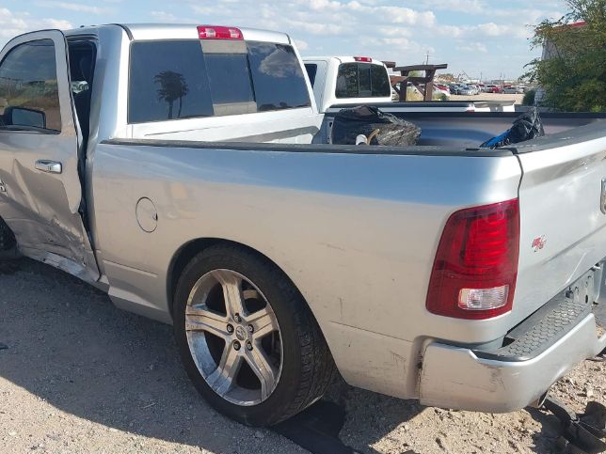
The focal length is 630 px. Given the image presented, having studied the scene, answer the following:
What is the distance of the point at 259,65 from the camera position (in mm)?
4575

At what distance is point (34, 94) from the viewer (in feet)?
13.4

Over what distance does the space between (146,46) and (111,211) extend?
1059 mm

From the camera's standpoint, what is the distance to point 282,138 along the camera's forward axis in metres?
4.68

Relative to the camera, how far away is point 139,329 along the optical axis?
4354 millimetres

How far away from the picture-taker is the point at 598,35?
14.7 meters

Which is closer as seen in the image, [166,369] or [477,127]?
[166,369]

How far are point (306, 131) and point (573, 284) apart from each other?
2513 mm

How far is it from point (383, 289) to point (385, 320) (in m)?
0.13

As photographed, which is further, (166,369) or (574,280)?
(166,369)

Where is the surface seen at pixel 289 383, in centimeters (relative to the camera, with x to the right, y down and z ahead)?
(-6, 72, 287)

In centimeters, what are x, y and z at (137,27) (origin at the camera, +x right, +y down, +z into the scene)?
(-100, -121, 380)

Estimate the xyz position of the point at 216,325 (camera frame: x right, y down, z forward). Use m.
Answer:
(-0.45, 0.51, 3.22)

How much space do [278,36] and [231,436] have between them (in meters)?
3.10

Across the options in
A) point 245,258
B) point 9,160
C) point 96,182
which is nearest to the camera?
point 245,258

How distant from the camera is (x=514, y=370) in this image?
2.34 metres

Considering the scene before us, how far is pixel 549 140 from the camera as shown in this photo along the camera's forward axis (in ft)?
8.34

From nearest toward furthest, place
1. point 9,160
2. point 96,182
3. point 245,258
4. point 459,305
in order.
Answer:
point 459,305 → point 245,258 → point 96,182 → point 9,160

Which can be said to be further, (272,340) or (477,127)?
(477,127)

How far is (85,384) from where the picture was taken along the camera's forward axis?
3573mm

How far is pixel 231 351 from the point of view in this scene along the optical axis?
3.21 m

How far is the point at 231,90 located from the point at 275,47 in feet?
2.40

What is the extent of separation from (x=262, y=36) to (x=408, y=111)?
1450mm
